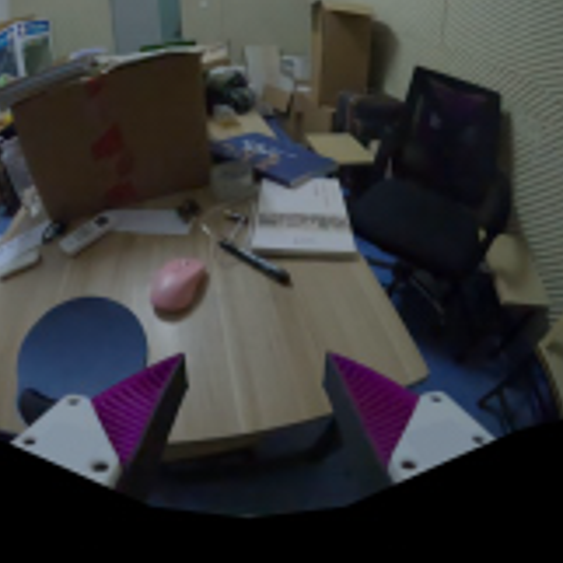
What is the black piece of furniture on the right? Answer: It is an office chair.
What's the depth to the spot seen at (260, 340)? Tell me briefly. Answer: Depth: 400 mm.
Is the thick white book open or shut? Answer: Shut
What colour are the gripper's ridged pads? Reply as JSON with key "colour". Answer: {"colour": "purple"}
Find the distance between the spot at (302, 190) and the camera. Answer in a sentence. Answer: I'd say 624 mm.
